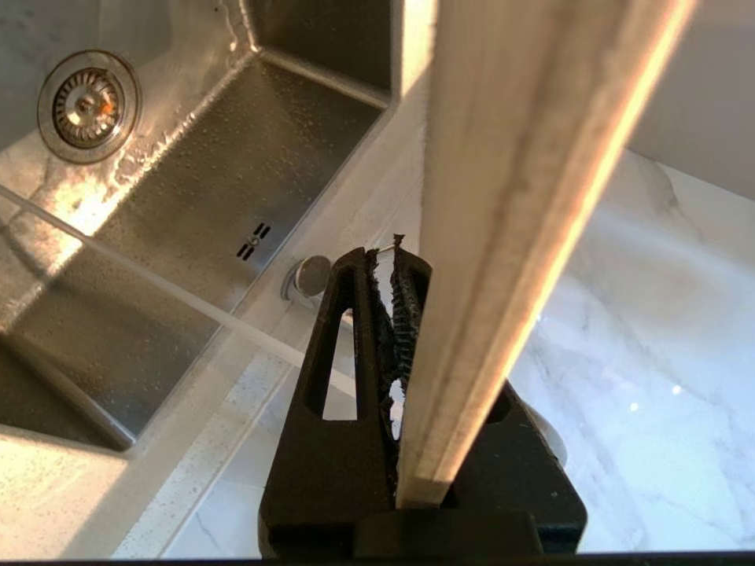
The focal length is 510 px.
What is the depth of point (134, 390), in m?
0.508
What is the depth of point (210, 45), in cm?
60.6
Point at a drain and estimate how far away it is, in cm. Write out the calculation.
Pixel: (90, 97)
Endpoints: (88, 51), (88, 163)
Span in the image = 163 - 51 = 112 px
Real span ≈ 11.1 cm
Distance = focal length * real span / span in the image = 510 * 11.1 / 112 = 50.5 cm
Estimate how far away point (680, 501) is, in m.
0.515
